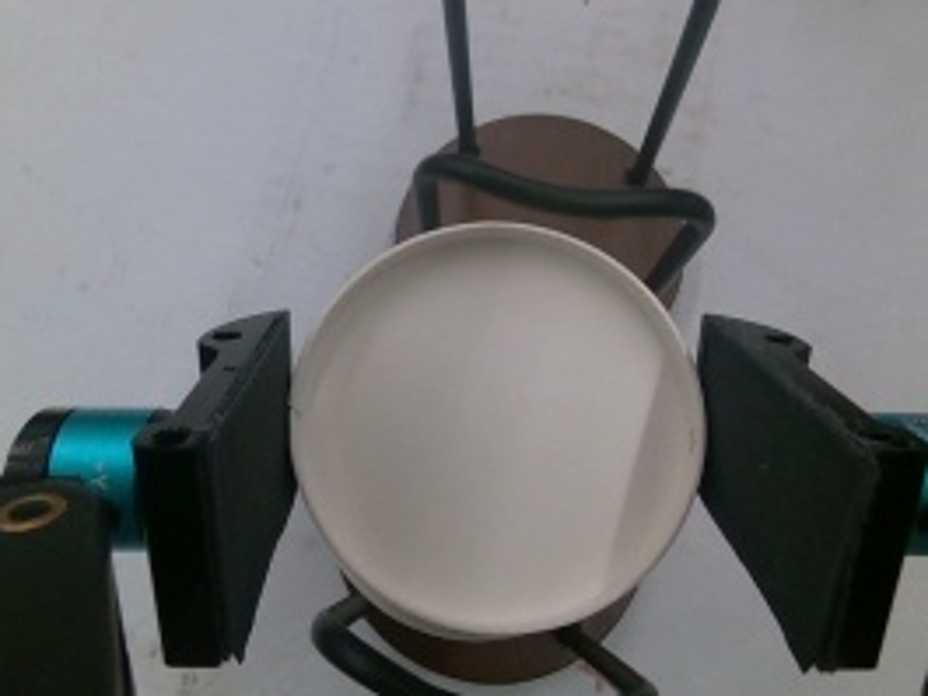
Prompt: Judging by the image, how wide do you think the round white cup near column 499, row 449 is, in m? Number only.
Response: 0.055

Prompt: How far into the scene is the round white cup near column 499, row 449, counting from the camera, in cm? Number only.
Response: 10.0

